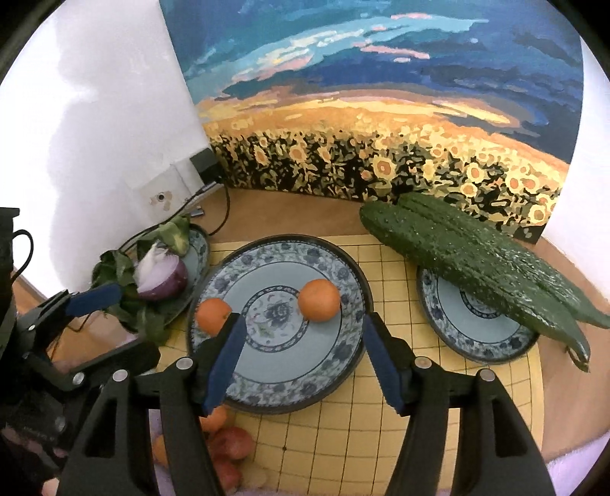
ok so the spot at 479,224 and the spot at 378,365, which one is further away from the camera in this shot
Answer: The spot at 479,224 is farther.
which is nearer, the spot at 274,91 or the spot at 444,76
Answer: That's the spot at 444,76.
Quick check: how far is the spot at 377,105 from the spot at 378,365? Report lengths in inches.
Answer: roughly 8.8 in
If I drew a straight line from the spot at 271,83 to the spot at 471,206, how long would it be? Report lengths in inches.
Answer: Close to 10.6 in.
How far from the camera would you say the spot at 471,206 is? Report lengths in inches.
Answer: Roughly 8.4 in from the viewpoint.
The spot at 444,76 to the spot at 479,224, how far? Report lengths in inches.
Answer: I get 5.4 in.
